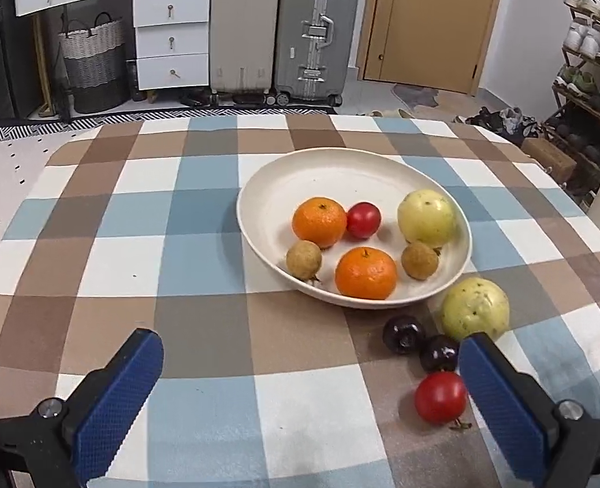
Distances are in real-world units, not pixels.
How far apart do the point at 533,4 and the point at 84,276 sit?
2.640 metres

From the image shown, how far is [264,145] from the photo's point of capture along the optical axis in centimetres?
40.8

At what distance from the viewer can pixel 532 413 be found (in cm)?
6.2

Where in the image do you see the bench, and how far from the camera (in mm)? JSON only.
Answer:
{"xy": [205, 423], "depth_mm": 178}

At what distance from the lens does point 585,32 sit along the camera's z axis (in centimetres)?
100.0

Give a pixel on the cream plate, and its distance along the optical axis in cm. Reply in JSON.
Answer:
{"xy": [263, 209], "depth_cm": 30.6}

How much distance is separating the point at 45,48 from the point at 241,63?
44.27 inches

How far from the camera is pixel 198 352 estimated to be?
211mm

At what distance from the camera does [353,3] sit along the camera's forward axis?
133.2 centimetres

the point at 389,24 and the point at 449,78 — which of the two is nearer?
the point at 389,24

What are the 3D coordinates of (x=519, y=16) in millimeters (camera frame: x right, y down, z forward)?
(1495, -1542, 1711)

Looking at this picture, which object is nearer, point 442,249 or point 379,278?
point 379,278

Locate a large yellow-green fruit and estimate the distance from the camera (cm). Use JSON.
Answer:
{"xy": [425, 218], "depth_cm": 26.2}

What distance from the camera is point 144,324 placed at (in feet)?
0.723

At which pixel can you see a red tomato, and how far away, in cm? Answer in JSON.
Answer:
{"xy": [364, 219], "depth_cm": 28.0}

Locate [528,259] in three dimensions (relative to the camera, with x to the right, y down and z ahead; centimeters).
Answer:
(22.6, 1.8, 30.1)

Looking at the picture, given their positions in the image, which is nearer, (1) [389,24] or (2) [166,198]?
(2) [166,198]

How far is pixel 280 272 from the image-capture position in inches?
8.97

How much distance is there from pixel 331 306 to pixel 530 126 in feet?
6.608

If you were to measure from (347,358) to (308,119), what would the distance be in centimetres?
35.4

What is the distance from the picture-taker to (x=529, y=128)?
164.3cm
